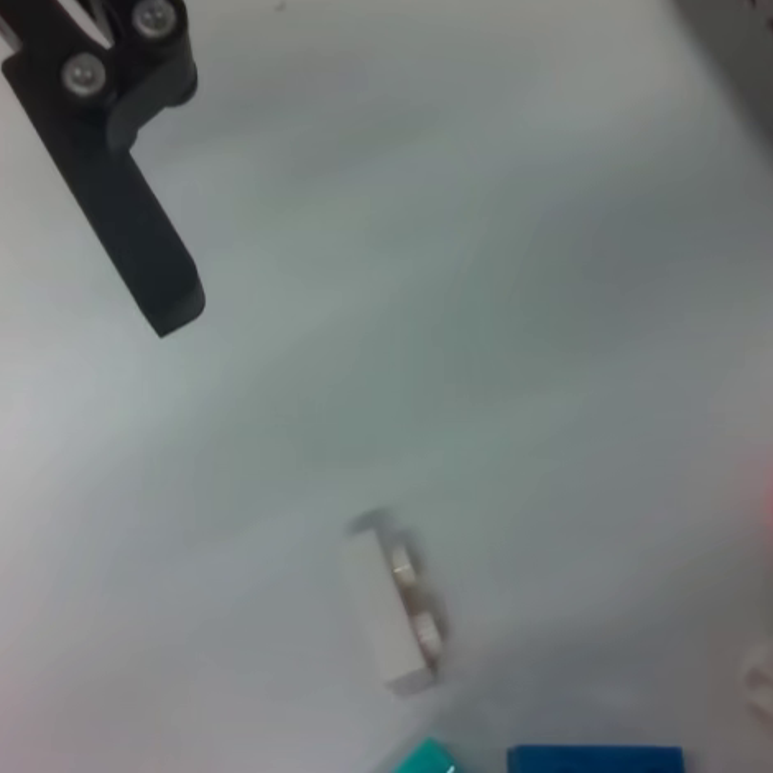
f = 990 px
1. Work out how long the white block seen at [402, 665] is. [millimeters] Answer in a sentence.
The span of the white block seen at [402, 665] along its longest direction is 35 millimeters.
